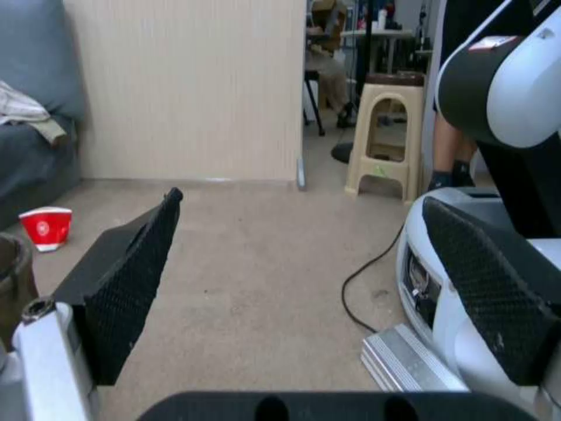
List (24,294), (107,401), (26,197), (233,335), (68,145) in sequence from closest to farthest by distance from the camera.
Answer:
(24,294)
(107,401)
(233,335)
(26,197)
(68,145)

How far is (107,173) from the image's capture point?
5.059ft

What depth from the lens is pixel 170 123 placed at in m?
1.488

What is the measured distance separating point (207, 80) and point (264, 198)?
1.753ft

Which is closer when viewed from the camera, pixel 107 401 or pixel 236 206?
pixel 107 401

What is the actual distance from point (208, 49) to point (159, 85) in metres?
0.286

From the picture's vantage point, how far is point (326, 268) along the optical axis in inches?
37.11

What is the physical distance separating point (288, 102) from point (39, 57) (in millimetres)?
1132

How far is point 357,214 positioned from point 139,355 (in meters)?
0.945

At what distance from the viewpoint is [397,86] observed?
1245mm

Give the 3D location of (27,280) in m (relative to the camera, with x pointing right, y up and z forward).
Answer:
(-0.417, -0.087, 0.463)

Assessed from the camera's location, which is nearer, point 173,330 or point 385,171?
point 173,330

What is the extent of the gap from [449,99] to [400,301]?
42.8 cm

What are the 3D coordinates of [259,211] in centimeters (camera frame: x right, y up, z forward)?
(-10.0, -0.4, 128.4)

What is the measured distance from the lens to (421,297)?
0.646 meters

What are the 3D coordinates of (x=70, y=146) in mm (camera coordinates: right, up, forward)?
(-1029, 232, 1379)

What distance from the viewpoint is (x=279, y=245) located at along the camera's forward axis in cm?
105.7

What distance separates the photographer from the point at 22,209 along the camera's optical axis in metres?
1.149

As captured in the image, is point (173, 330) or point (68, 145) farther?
point (68, 145)

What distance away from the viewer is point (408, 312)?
703 mm

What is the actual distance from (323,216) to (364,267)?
13.76 inches

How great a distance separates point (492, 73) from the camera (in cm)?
46.5

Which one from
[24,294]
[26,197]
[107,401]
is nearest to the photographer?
[24,294]
